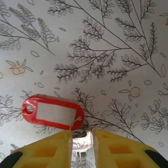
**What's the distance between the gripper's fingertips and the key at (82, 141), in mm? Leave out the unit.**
26

